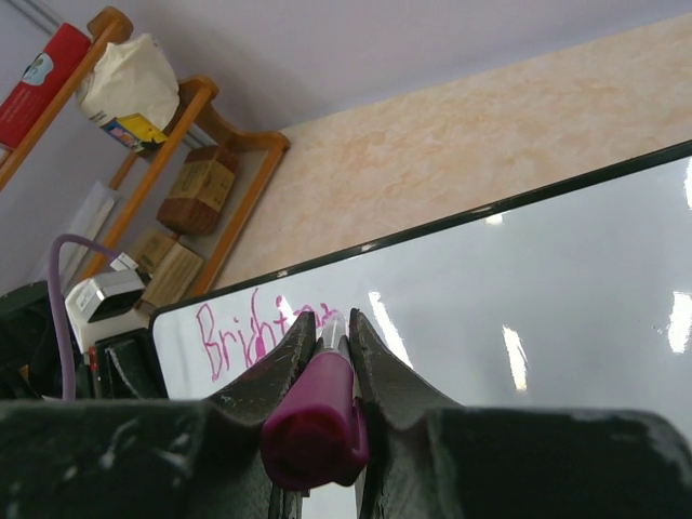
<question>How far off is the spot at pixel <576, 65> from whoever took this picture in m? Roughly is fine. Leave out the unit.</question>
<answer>0.46</answer>
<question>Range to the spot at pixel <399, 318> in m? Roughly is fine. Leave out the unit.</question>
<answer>0.23</answer>
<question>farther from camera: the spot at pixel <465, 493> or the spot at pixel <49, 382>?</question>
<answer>spot at pixel <49, 382></answer>
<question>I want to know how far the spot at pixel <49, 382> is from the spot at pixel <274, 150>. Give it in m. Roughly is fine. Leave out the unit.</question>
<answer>0.47</answer>
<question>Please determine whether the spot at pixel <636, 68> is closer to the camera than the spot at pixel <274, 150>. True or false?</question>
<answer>true</answer>
